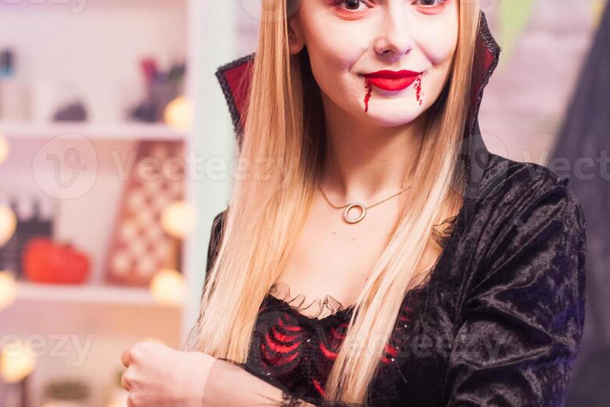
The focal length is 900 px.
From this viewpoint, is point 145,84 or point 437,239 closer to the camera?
point 437,239

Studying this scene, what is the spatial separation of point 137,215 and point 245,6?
30.4 inches

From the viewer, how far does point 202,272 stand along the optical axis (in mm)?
2831

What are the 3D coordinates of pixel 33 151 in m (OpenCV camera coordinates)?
(-0.94, -0.18, 3.12)

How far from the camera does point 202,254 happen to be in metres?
2.84

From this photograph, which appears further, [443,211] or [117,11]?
[117,11]

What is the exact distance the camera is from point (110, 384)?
309 cm

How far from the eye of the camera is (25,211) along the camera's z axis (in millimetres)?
3005

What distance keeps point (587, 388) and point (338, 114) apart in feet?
5.55

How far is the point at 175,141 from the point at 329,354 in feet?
6.16

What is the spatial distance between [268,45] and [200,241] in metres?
1.64

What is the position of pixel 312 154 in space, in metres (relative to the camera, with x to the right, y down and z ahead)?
(0.01, -0.07, 1.33)

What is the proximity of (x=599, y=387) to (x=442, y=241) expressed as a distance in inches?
66.8

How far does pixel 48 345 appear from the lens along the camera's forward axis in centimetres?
313

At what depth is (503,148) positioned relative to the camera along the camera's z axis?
2.76 m

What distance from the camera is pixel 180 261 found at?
283cm

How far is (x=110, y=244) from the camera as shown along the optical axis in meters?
3.11

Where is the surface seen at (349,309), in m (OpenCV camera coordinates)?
(0.06, 0.13, 1.14)

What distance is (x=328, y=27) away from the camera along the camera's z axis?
1.13 m

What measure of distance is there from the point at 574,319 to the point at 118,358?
2347mm
